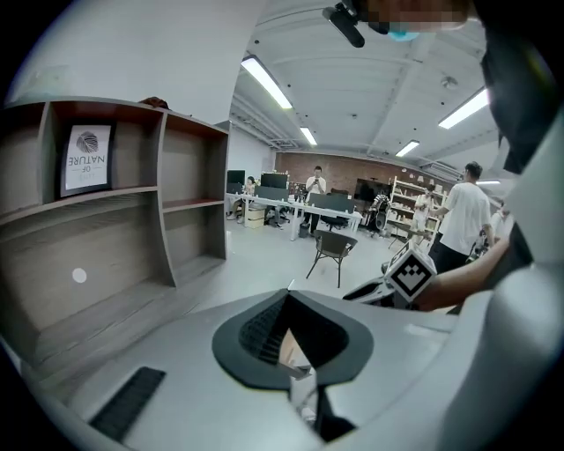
**Give the depth of point 258,258 relative to the camera.
A. 200 centimetres
B. 379 centimetres**
A

**Please compute the straight-line distance between point 347,183 and point 258,258.
A. 582 centimetres
B. 412 centimetres**
B

**Quick check: how far is point 280,264 from point 367,249?
A. 213 centimetres
B. 112 centimetres**
A

**which is nearer, point 279,216 or point 367,249
A. point 367,249
B. point 279,216**
A

